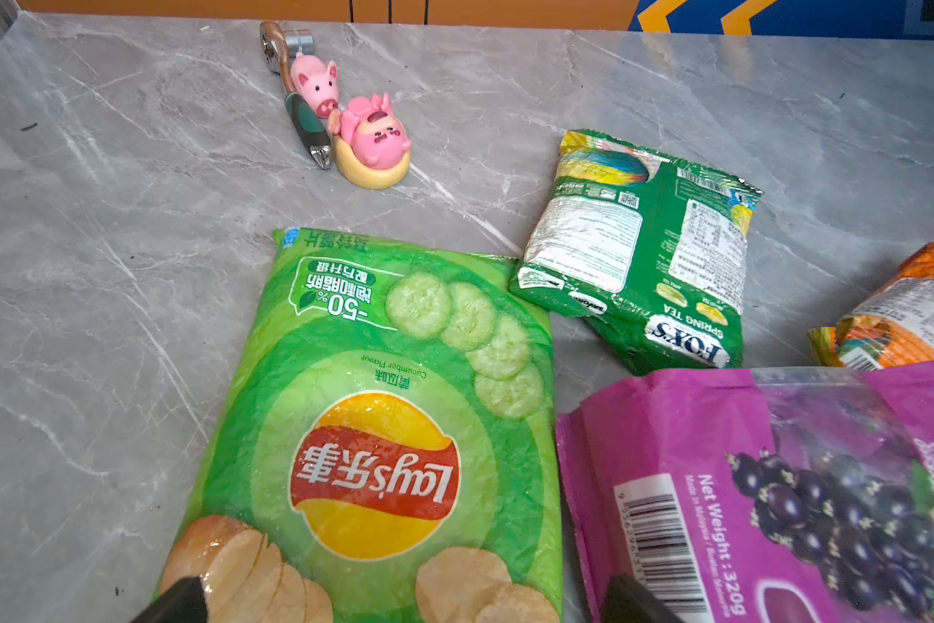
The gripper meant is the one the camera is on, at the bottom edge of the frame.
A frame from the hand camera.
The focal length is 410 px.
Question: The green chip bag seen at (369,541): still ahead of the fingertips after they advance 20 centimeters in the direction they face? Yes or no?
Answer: no

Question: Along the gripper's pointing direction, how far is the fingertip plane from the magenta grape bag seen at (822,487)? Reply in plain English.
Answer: The gripper's remaining advance to be level with the magenta grape bag seen at (822,487) is 5.5 centimeters.

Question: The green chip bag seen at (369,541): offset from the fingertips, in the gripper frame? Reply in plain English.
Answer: In the end effector's own frame, reaching the green chip bag seen at (369,541) takes a move of 1.5 centimeters to the left, 6.2 centimeters down and 7.1 centimeters forward.

